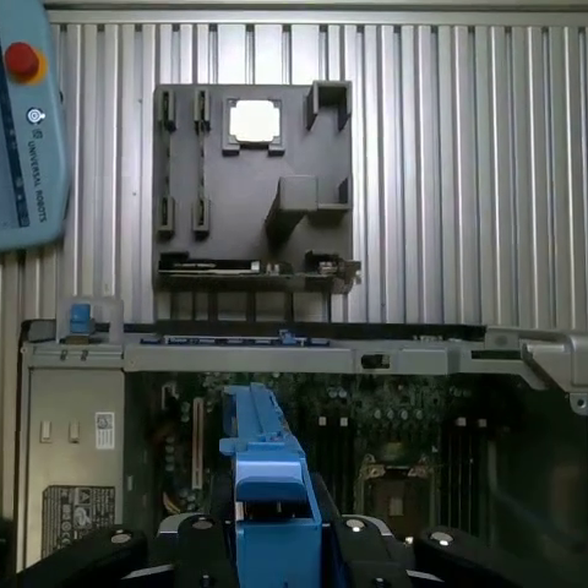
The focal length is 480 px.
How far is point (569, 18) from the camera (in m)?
0.52
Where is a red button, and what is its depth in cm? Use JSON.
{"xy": [23, 61], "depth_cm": 44.8}
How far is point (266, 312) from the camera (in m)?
0.49
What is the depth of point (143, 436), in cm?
39.7
